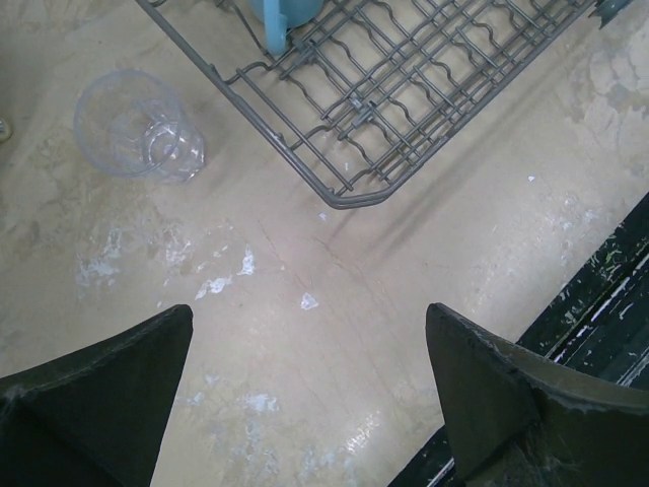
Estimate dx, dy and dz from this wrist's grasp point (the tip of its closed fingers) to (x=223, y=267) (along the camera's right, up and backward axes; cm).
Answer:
(-9.6, 0.5, -24.1)

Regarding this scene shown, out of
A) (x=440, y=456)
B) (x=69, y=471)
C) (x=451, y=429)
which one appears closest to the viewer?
(x=69, y=471)

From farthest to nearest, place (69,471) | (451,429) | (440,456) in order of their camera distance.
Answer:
(440,456)
(451,429)
(69,471)

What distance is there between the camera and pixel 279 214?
391mm

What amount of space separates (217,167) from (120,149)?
10.0 centimetres

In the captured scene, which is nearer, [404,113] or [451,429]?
[451,429]

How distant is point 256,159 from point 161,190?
0.099m

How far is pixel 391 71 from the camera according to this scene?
1.275 ft

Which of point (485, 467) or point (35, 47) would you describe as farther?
point (35, 47)

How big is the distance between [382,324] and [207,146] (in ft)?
0.812

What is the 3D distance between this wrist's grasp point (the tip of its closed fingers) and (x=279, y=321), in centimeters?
24.8

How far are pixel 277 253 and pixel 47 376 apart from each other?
310 mm

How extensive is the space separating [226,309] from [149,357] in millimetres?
282

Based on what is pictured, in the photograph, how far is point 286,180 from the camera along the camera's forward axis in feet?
1.285

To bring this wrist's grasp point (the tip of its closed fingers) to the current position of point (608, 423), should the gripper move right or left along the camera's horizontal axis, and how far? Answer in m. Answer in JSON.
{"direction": "right", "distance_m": 0.046}

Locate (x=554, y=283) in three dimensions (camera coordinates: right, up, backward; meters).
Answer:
(0.224, -0.037, -0.391)

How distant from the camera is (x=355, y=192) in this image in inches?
15.42

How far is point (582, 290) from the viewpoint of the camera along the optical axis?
0.391 meters

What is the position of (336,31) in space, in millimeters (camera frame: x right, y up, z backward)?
(7, 216, -393)

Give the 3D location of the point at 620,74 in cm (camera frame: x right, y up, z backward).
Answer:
(29.4, 17.5, -39.5)

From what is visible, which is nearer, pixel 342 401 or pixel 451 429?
pixel 451 429

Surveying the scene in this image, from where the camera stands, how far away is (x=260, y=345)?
0.388 meters

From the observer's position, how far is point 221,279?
1.277ft

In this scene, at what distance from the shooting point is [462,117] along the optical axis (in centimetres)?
36.2

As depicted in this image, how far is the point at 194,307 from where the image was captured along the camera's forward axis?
1.274 ft

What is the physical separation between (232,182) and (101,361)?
1.043ft

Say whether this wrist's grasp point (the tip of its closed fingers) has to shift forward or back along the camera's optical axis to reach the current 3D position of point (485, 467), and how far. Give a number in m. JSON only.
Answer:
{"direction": "back", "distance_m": 0.054}
